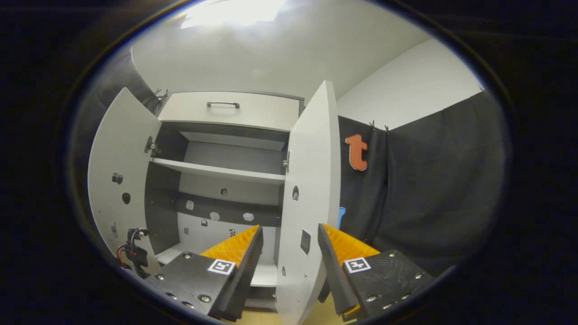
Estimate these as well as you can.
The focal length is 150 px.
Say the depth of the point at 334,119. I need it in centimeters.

16.8 cm

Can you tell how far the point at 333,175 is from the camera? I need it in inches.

5.9 in

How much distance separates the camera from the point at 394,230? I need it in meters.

0.591 m

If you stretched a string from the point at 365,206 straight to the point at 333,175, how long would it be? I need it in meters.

0.745 m

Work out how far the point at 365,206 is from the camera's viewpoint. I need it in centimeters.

73.2 cm

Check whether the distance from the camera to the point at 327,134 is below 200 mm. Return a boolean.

true

